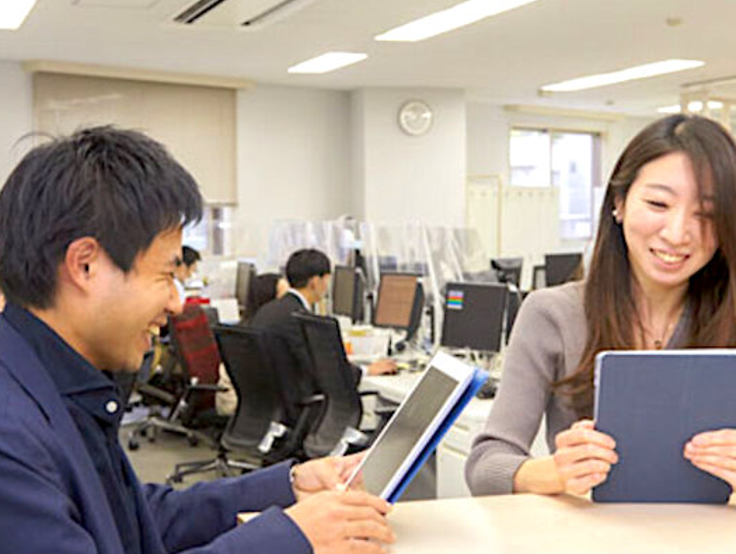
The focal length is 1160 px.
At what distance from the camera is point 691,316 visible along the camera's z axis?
2035 mm

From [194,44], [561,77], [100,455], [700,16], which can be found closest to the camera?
[100,455]

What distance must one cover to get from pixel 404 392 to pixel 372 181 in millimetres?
7910

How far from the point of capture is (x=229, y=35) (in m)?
9.62

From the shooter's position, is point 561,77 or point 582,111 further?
point 582,111

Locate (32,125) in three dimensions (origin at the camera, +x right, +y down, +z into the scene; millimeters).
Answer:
(-3203, -1448, 11283)

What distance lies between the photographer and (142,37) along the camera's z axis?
9.65 m

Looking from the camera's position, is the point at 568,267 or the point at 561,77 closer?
the point at 568,267

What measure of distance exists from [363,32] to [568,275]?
2.54 meters

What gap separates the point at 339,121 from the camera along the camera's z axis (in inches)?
526

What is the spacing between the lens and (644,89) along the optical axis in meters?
12.7

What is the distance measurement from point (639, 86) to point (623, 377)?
11423 millimetres

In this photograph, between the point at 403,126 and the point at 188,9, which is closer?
the point at 188,9

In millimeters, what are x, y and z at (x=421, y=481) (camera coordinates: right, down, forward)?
(226, 869, 4898)

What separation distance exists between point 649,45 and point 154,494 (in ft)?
28.7

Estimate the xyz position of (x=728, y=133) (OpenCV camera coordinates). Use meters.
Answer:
(0.62, -0.24, 1.96)

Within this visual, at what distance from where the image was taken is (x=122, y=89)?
38.6 feet

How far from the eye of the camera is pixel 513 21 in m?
8.72

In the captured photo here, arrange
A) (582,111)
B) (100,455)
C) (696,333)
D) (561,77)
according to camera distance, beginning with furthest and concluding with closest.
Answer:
(582,111) > (561,77) > (696,333) > (100,455)

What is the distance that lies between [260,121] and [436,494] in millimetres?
8603

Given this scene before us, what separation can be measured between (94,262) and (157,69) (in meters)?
10.6

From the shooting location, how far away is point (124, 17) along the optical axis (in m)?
8.73

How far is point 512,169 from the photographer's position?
15.2 m
